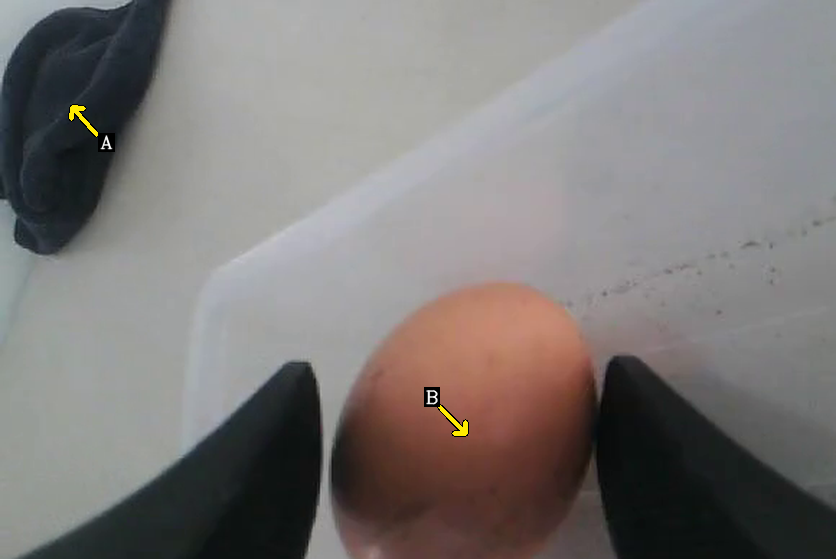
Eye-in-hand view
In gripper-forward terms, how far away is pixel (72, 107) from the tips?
About 306 millimetres.
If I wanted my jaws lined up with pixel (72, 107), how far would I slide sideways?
Left by 216 millimetres.
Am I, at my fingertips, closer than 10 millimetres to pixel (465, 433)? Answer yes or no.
No.
